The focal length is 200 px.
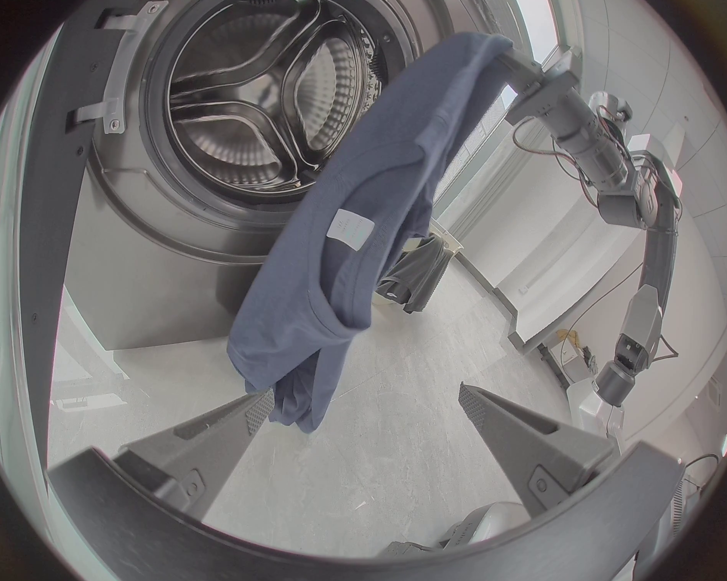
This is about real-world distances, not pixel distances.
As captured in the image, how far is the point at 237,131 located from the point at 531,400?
1.895m

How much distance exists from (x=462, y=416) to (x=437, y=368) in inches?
8.10

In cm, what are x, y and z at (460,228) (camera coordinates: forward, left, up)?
(189.3, -100.6, 64.7)

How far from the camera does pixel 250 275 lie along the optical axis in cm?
30.2

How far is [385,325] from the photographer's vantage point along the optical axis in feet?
2.433

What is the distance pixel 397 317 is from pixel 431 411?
15.25 inches

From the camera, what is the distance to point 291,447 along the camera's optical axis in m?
0.319

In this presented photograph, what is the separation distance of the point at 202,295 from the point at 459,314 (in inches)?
51.51

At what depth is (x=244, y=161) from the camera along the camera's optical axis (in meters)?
0.378

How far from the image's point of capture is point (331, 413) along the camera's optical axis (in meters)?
0.415

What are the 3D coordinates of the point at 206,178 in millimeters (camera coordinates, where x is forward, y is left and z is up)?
(201, 209, 150)

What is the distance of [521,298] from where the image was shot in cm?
196.3

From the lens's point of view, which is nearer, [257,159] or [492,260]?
[257,159]

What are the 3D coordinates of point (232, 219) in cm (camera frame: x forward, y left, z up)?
(21.9, 16.7, 9.1)

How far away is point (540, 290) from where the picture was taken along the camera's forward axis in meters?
1.777

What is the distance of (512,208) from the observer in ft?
5.761

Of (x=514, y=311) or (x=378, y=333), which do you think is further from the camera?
(x=514, y=311)

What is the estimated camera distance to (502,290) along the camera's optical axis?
6.868 ft

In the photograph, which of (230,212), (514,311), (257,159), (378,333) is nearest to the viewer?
(230,212)

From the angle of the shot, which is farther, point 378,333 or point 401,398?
point 378,333

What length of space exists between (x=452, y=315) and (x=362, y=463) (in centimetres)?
97.5

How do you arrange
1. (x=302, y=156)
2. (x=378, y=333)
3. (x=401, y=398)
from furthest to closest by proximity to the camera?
(x=378, y=333) > (x=401, y=398) > (x=302, y=156)

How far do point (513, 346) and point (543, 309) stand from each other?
44.2 cm
